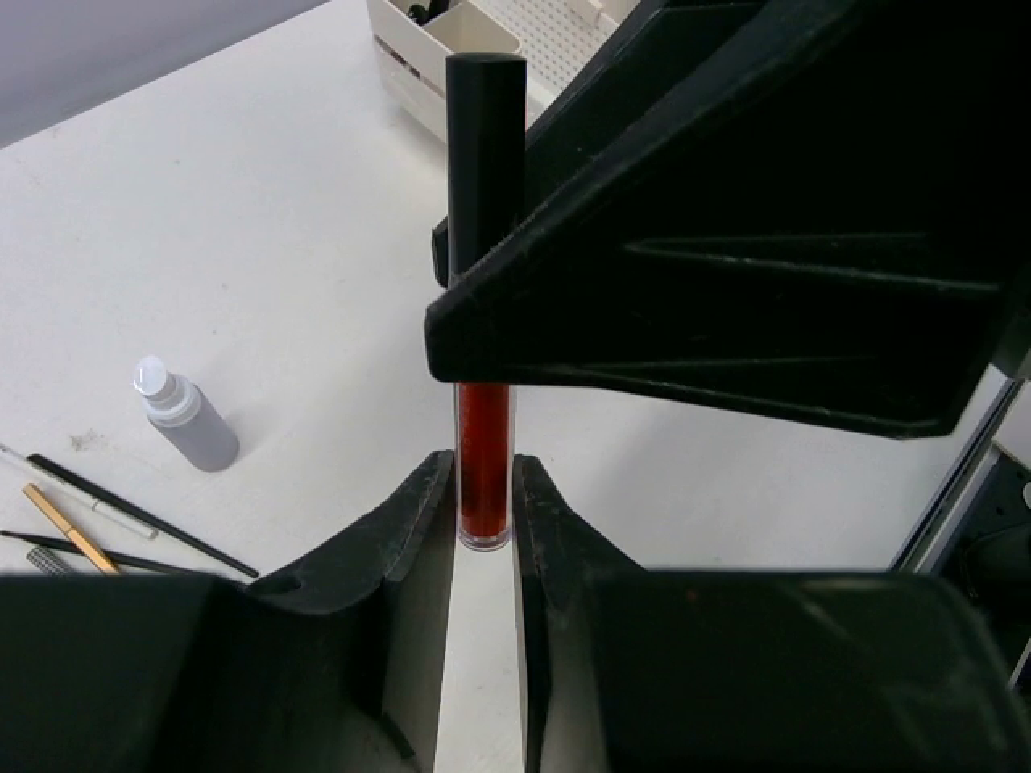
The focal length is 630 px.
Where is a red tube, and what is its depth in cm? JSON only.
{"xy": [484, 475], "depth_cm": 13.2}
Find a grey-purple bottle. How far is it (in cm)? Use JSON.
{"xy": [186, 422], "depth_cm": 34.0}
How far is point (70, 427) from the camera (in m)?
0.402
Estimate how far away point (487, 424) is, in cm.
12.6
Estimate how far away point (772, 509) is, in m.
0.443
